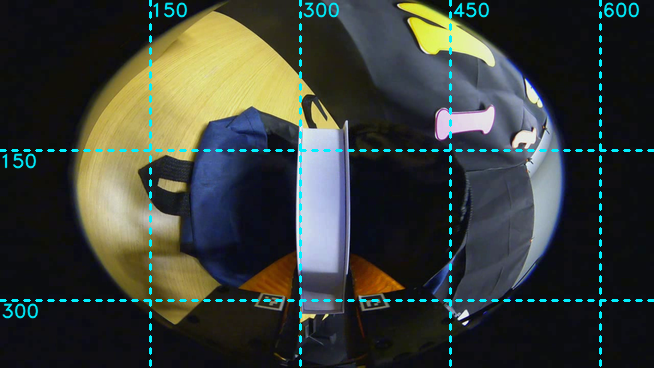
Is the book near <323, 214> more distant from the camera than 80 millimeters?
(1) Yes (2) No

1

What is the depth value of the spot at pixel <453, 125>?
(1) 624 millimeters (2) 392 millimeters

2

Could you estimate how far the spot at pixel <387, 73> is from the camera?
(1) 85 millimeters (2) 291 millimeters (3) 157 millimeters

2

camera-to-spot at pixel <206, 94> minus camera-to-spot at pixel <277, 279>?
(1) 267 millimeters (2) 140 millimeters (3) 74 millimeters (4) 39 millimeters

4

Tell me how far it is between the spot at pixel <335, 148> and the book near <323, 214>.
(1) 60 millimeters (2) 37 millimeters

1

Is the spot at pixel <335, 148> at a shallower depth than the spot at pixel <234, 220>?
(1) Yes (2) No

1

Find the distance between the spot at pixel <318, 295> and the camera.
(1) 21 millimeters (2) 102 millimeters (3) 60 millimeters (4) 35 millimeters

2

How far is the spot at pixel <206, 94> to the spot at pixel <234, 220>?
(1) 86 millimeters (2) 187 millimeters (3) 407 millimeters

2

